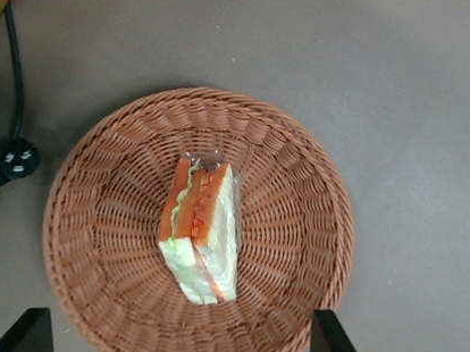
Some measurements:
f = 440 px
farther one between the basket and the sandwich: the basket
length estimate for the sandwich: 14.2cm
